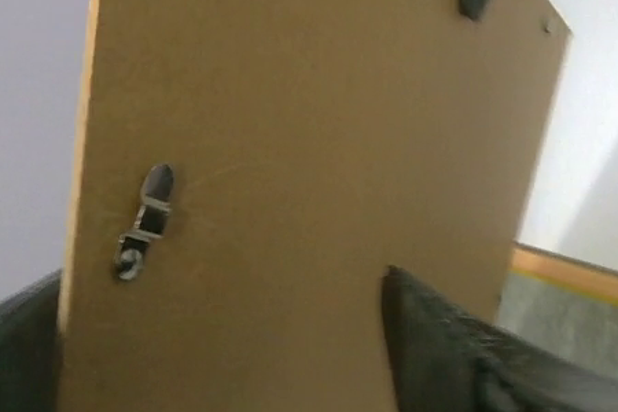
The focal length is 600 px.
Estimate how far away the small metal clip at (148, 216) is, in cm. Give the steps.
Real size: about 2.5 cm
Opposite edges: (123, 279), (170, 166)
Apparent size = sqrt((170 - 123)^2 + (279 - 166)^2) = 122 px
Distance from the camera = focal length * real size / apparent size = 600 * 2.5 / 122 = 12.3 cm
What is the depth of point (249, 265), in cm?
15.5
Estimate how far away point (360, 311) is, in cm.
21.4
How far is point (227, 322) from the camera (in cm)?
15.3
